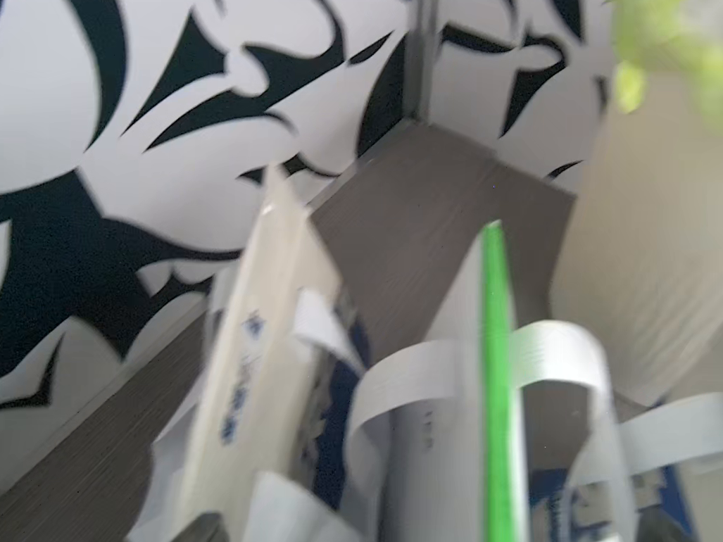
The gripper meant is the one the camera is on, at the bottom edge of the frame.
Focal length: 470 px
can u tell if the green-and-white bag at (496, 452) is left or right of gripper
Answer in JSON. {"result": "right"}
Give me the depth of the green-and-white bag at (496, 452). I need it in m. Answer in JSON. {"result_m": 0.152}
